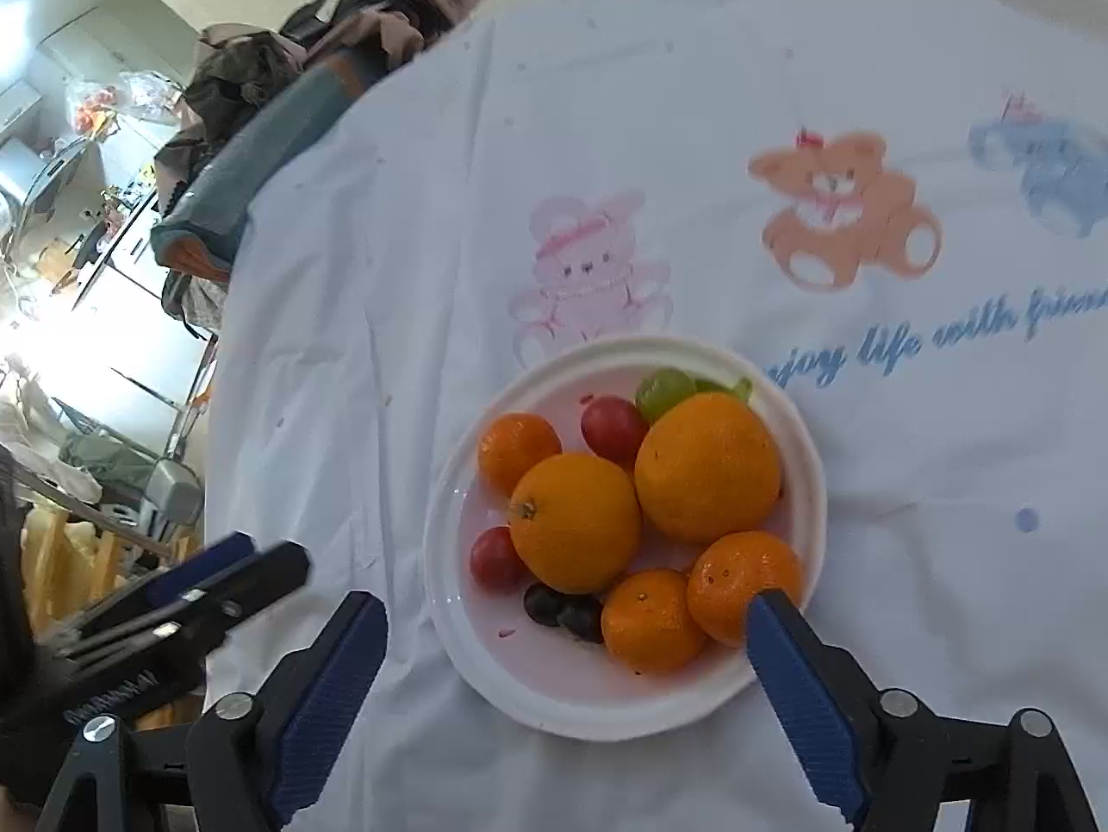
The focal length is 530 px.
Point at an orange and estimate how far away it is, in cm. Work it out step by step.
Position in the image: (575, 509)
Edge pixels: (558, 456), (592, 591)
Apparent size = √((592 - 558)² + (591 - 456)²) = 139 px
True size ≈ 6.0 cm
Distance from the camera = focal length × true size / apparent size = 530 × 6.0 / 139 = 22.9 cm
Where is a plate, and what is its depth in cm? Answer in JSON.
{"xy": [560, 685], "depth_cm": 22.6}
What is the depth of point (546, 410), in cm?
29.4
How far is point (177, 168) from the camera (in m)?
0.604
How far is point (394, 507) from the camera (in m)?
0.317
